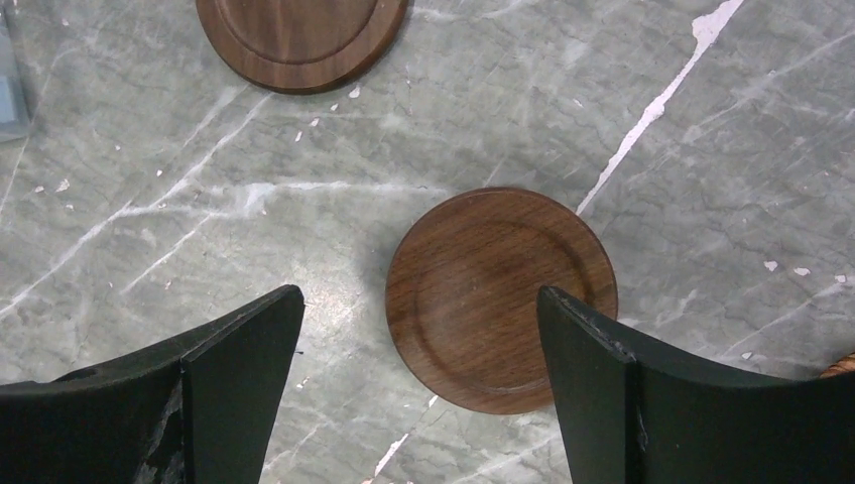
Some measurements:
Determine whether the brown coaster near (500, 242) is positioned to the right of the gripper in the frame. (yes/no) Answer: yes
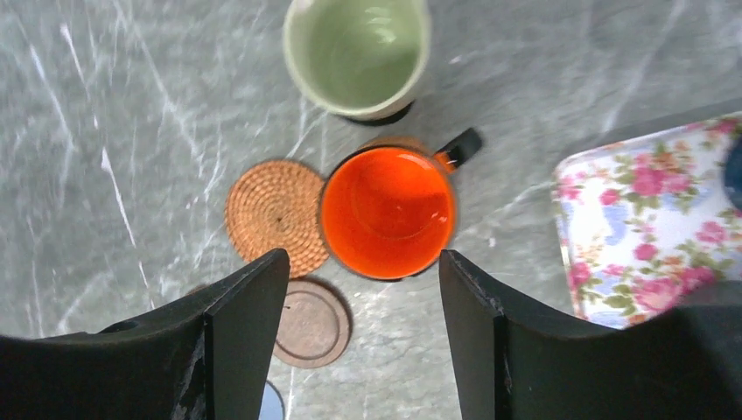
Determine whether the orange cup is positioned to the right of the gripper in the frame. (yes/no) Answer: yes
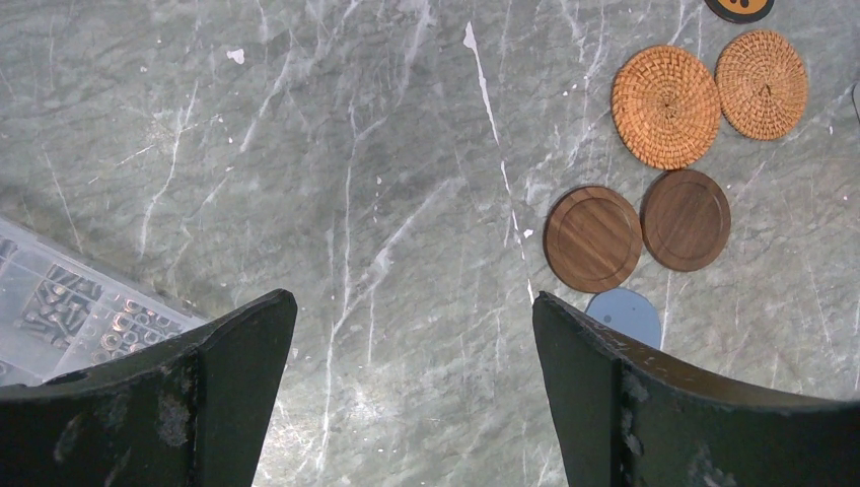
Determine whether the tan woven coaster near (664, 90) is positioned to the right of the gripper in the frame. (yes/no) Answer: yes
